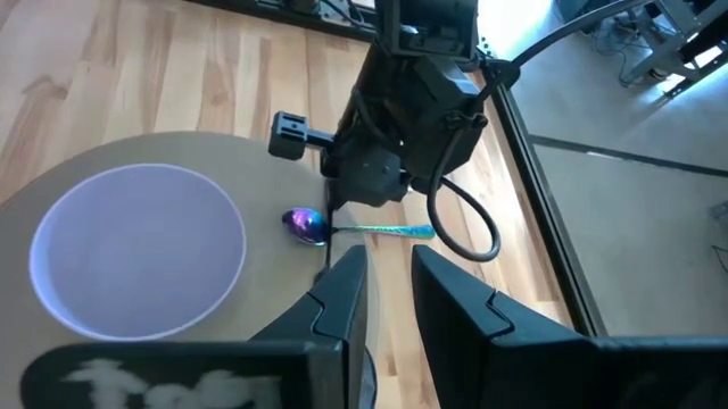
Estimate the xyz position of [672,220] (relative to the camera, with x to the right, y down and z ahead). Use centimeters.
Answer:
(188.5, 12.1, 221.9)

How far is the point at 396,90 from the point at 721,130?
163.51 inches

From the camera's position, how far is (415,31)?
26.8cm

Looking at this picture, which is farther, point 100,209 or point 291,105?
point 291,105

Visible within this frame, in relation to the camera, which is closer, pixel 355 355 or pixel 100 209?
pixel 355 355

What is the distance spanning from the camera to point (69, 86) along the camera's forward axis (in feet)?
1.341

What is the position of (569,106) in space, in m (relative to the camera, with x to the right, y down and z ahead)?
(1.382, -0.634, 2.449)

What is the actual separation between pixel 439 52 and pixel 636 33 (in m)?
3.775

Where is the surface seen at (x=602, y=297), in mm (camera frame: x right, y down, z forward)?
(1136, 454, 1733)

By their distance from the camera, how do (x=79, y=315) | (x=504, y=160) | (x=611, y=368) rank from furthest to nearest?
(x=504, y=160), (x=79, y=315), (x=611, y=368)

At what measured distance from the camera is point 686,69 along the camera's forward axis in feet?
9.194

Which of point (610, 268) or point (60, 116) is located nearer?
point (60, 116)

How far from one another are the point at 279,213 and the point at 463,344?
1.220 ft

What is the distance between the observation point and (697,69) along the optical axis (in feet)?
9.330

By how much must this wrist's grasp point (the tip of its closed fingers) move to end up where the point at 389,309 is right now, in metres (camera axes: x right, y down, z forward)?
(0.020, 0.103, 0.306)

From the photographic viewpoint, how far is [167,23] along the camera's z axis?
1.648 feet

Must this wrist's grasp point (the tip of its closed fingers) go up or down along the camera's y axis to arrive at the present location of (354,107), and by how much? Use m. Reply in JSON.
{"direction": "up", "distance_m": 0.102}

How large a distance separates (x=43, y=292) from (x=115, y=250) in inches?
3.08

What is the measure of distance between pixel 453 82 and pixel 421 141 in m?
0.044

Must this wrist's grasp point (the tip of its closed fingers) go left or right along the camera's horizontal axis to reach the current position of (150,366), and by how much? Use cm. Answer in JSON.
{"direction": "left", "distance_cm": 3.0}

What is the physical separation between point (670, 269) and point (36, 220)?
261.5cm

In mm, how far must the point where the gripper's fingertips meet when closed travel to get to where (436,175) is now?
169

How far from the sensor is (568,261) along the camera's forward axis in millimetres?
528

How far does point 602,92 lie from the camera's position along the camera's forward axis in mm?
2710

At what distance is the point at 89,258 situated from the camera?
0.312m

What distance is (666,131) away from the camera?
2752 mm

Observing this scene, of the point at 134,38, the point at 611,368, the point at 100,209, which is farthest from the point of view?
the point at 134,38
